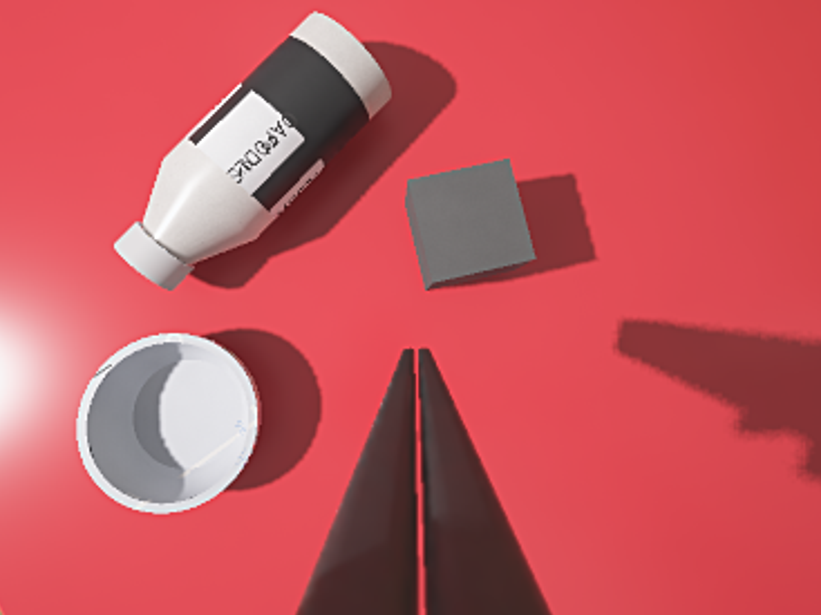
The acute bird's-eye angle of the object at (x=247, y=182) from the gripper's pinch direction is 47°.
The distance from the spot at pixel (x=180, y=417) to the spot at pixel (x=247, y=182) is 11.3 cm.
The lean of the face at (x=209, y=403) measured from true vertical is 90°.
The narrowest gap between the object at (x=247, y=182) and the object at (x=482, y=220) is 3.5 cm.
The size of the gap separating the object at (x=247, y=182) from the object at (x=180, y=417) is 1.8 cm.
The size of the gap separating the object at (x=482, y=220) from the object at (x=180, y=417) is 8.5 cm.
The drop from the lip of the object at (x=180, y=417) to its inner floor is 2.4 cm.
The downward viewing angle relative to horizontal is 86°.
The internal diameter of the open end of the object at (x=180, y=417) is 6.4 cm.
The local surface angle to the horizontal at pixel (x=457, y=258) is 0°.
